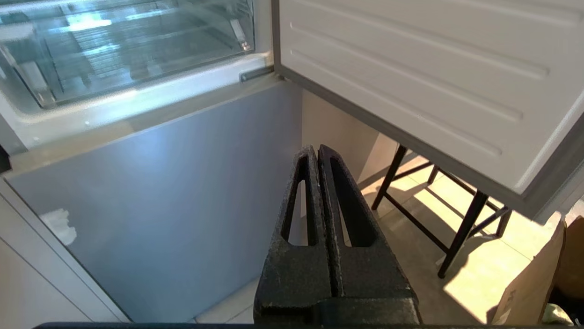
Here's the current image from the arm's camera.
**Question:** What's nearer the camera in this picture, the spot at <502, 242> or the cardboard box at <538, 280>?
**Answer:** the cardboard box at <538, 280>

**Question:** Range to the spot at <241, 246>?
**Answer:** approx. 981 millimetres

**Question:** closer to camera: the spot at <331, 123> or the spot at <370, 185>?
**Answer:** the spot at <331, 123>

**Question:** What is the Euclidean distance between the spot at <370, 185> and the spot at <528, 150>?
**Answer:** approx. 1194 millimetres

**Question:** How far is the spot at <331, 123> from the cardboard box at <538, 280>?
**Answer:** approx. 778 millimetres

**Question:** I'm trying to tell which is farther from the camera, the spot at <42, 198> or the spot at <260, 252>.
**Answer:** the spot at <260, 252>

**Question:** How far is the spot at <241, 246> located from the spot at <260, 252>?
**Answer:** approx. 107 millimetres

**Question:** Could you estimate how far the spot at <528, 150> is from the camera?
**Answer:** approx. 359 millimetres

